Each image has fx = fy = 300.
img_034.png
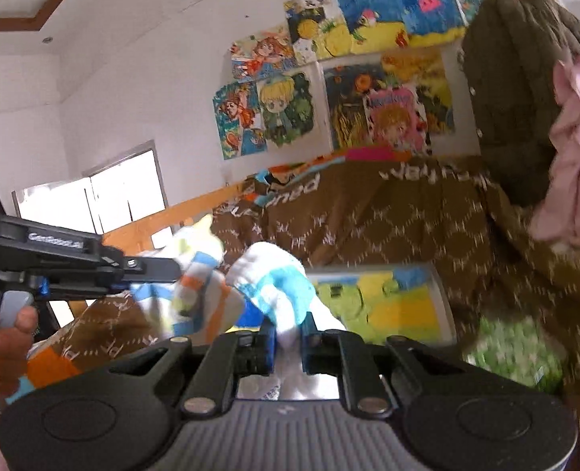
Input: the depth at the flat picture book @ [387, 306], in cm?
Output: About 49.0 cm
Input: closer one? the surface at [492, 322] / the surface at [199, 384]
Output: The surface at [199, 384]
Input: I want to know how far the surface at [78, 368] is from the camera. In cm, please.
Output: About 32.1 cm
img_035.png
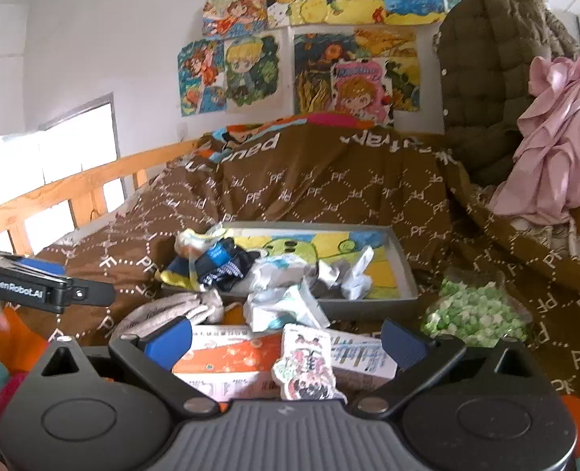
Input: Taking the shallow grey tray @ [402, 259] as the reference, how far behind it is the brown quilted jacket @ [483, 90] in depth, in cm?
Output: About 19.0 cm
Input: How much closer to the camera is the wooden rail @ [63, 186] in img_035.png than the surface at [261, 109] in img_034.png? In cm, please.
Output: 76.3 cm
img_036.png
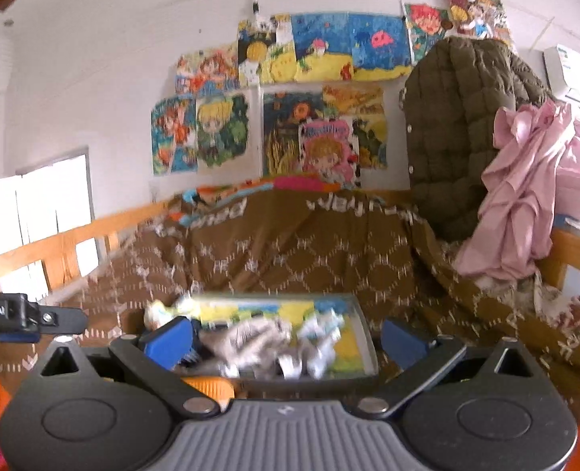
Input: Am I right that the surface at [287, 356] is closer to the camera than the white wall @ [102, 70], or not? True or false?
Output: True
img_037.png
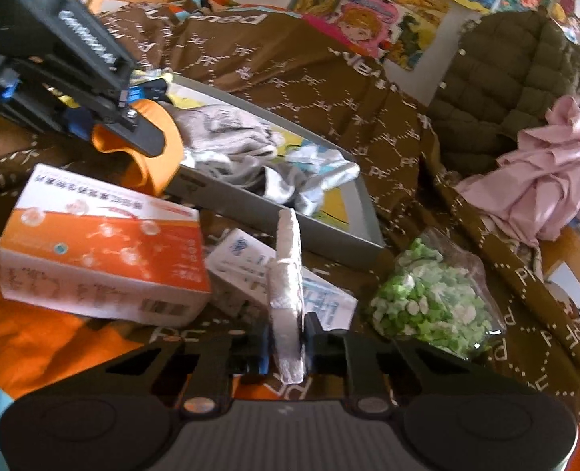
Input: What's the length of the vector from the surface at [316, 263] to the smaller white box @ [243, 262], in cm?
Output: About 8.0 cm
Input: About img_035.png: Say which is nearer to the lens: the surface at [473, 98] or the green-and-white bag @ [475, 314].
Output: The green-and-white bag @ [475, 314]
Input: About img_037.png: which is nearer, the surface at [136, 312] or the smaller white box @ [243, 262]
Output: The surface at [136, 312]
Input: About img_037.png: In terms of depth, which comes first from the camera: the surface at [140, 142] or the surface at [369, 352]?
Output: The surface at [369, 352]
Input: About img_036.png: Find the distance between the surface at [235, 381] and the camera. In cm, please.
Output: About 35.0 cm
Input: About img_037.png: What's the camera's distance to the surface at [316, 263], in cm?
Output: About 26.7 cm
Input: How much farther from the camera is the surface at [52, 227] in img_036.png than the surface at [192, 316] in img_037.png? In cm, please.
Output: 137.4 cm
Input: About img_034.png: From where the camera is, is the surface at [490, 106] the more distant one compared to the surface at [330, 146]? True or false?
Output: False
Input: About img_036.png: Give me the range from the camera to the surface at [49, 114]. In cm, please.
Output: About 137.3 cm
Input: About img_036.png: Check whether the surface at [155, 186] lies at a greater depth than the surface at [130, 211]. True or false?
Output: True
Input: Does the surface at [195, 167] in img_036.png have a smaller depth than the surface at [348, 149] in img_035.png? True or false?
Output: False
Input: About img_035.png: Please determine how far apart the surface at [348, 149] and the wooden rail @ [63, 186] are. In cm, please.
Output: About 72.4 cm
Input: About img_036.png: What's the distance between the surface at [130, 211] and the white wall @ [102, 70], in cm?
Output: About 109.2 cm
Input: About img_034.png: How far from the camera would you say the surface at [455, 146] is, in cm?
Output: About 103.7 cm
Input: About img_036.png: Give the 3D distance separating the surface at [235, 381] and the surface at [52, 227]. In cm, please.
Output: About 197.9 cm
